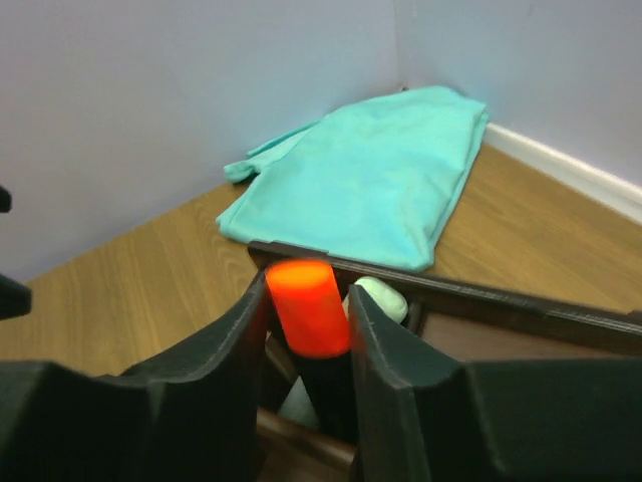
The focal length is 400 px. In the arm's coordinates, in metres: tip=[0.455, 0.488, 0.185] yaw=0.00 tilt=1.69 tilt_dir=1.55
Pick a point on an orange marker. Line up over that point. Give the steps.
Orange marker: at (302, 285)
Going straight down, the gripper lands at: (307, 295)
Error right in the image ≈ 0.003 m
Error up in the image ≈ -0.011 m, ignoring height (the point only appears above the landing spot because of the viewpoint)
Image right, in the arm's axes = (cos(yaw), sin(yaw)) = (cos(0.00), sin(0.00)) = (1.000, 0.000)
Image up, in the arm's axes = (-sin(yaw), cos(yaw)) = (0.000, 1.000)
Move = error right · image right + error up · image up = 0.003 · (1.000, 0.000) + (-0.011) · (0.000, 1.000) = (0.003, -0.011) m
New position = tip + move = (0.455, 0.488) + (0.003, -0.011) = (0.458, 0.477) m
Distance to move = √(0.003² + (-0.011)²) = 0.011 m
Lined up before moving (within 0.02 m)? 0.011 < 0.02, so yes
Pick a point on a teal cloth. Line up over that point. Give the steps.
Teal cloth: at (362, 185)
Going straight down, the gripper lands at: (307, 295)
Error right in the image ≈ 0.025 m
Error up in the image ≈ 0.262 m
Image right, in the arm's axes = (cos(yaw), sin(yaw)) = (cos(0.00), sin(0.00)) = (1.000, 0.000)
Image up, in the arm's axes = (-sin(yaw), cos(yaw)) = (0.000, 1.000)
Move = error right · image right + error up · image up = 0.025 · (1.000, 0.000) + 0.262 · (0.000, 1.000) = (0.025, 0.262) m
New position = tip + move = (0.455, 0.488) + (0.025, 0.262) = (0.480, 0.750) m
Distance to move = √(0.025² + 0.262²) = 0.263 m
Lined up before moving (within 0.02 m)? 0.263 ≥ 0.02, so no
